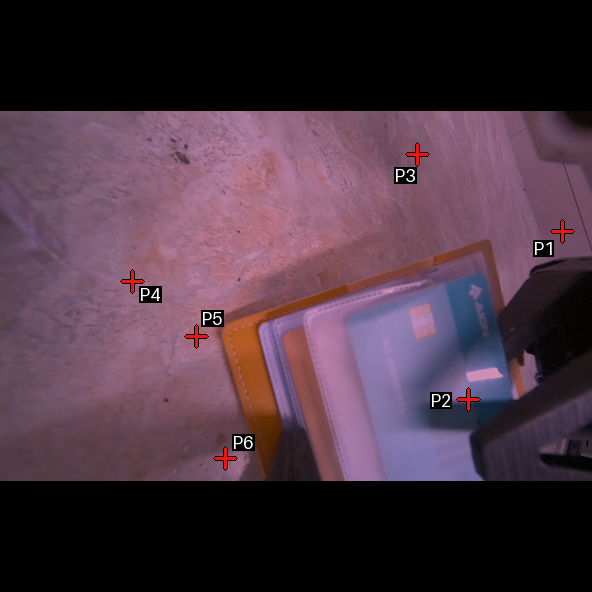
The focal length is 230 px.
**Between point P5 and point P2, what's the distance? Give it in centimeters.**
Between point P5 and point P2, the distance is 10.5 centimeters.

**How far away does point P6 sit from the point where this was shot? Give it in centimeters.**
The z-distance from the camera to point P6 is 8.4 centimeters.

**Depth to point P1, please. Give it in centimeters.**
The distance between the lens and point P1 is 45.3 centimeters.

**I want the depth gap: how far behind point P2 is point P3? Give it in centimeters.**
Depth-wise, point P3 exceeds point P2 by 14.2 centimeters.

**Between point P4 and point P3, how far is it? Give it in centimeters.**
distance from point P3 to point P4 is roughly 25.4 centimeters

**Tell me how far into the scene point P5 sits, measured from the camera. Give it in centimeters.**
In this image, the depth of point P5 is roughly 8.9 centimeters.

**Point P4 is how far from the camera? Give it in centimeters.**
The distance between the lens and point P4 is 8.2 centimeters.

